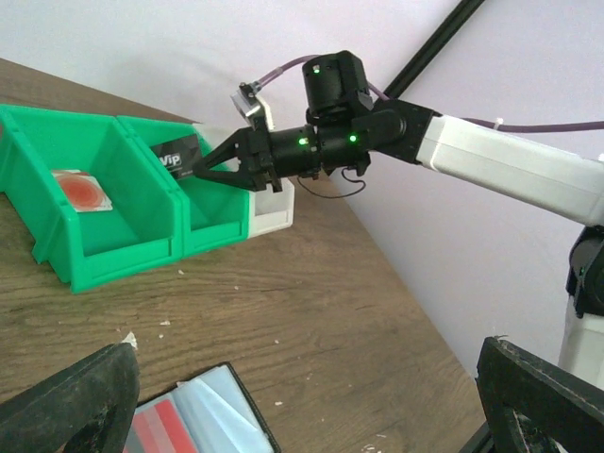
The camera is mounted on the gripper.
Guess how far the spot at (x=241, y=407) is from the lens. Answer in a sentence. The spot at (x=241, y=407) lies at roughly 0.354 m from the camera.
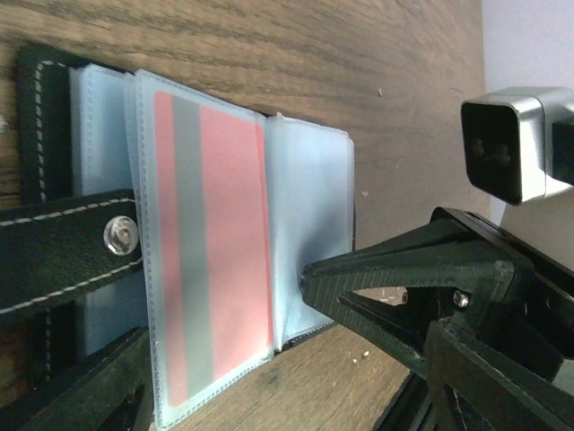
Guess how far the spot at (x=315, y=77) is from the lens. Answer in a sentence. The spot at (x=315, y=77) lies at roughly 0.184 m from the camera.
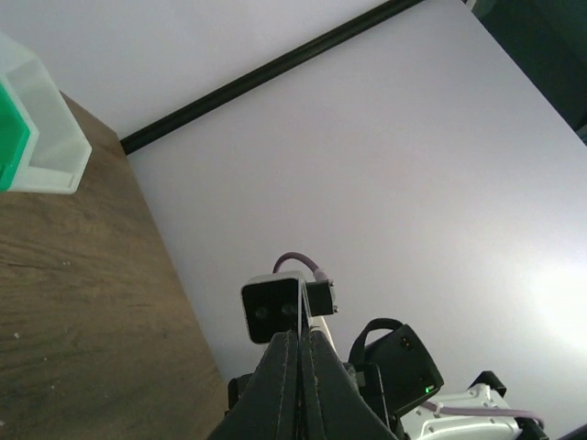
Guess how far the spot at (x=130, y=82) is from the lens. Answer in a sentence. The spot at (x=130, y=82) lies at roughly 0.744 m from the camera.
